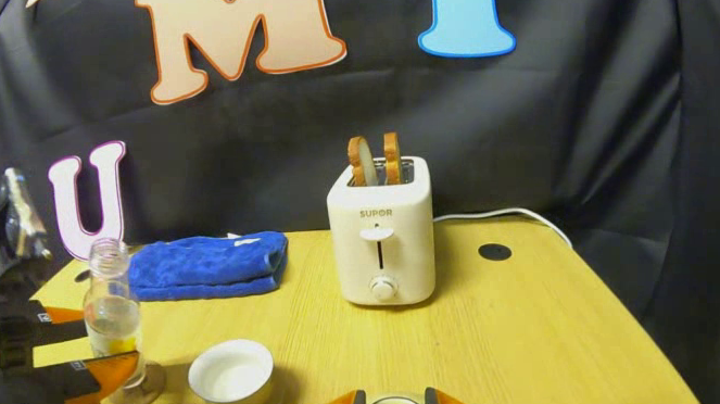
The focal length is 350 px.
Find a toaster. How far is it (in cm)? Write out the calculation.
Location: (381, 212)
Edge pixels: (332, 234), (432, 229)
Span in pixels = √((432 - 332)² + (234 - 229)²) = 100 px
True span ≈ 11.9 cm
Distance = focal length × true span / span in pixels = 350 × 11.9 / 100 = 41.6 cm
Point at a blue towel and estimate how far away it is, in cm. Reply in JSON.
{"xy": [189, 268], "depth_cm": 52.9}
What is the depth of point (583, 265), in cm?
49.1
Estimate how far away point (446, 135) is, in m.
0.58
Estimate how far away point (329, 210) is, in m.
0.40
